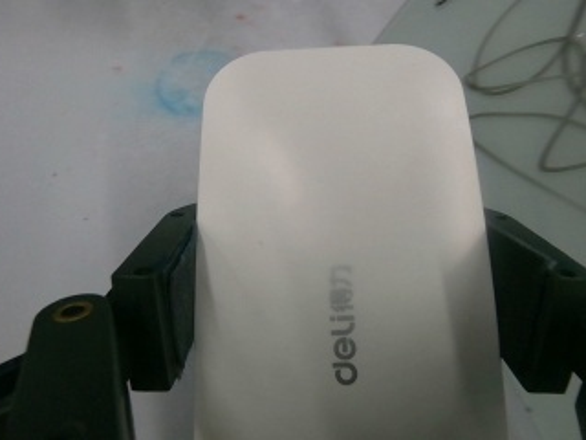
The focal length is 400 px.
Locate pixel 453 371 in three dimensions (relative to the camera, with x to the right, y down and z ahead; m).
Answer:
(0.032, 0.030, 0.078)

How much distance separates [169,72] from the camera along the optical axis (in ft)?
0.615

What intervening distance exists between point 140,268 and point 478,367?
67 mm

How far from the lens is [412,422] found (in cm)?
7.8

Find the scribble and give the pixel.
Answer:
[198, 85]

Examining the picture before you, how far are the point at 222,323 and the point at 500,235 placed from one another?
0.199 ft

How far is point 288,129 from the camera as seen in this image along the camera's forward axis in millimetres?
86

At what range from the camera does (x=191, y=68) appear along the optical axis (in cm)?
19.1

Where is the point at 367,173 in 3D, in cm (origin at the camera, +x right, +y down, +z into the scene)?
(1.6, -1.0, 8.3)

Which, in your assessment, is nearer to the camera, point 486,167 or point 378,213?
point 378,213

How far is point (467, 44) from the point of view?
0.506 feet

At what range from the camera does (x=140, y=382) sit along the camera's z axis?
0.072 metres

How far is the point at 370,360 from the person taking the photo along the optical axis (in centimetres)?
7.9

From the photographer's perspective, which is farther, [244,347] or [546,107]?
[546,107]

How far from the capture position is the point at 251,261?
0.083 m

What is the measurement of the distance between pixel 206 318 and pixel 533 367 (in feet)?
0.210

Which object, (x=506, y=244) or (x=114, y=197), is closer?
(x=506, y=244)

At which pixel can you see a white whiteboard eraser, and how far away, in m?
(336, 211), 0.082 m
